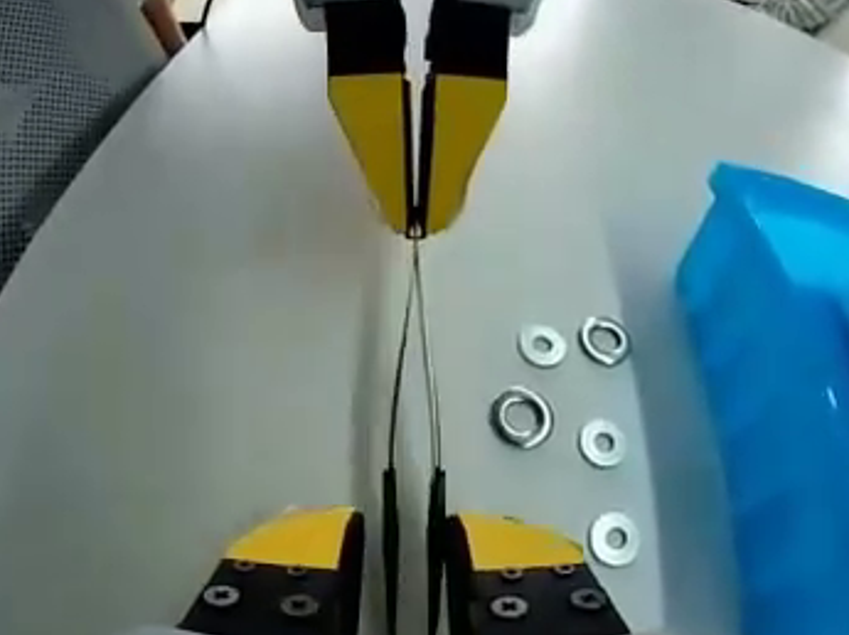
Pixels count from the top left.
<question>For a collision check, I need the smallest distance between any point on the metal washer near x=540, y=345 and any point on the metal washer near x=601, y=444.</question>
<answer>2.4 cm</answer>
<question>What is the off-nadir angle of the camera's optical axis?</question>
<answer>37 degrees</answer>
